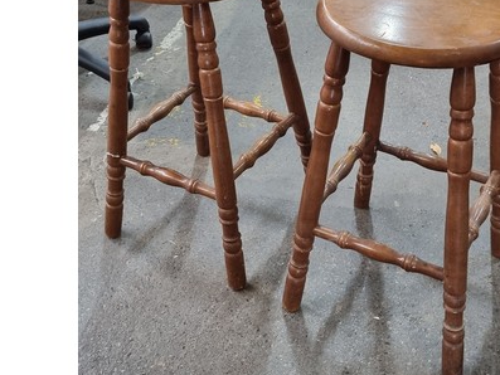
the wooden stool rung at pixel x=379, y=252 breadth (metres):
0.03
farther target (the wooden stool at pixel x=416, y=39, the wooden stool rung at pixel x=379, y=252):
wooden stool rung
the turned wooden leg at pixel x=457, y=224 distance from viewpoint (metres):
1.52
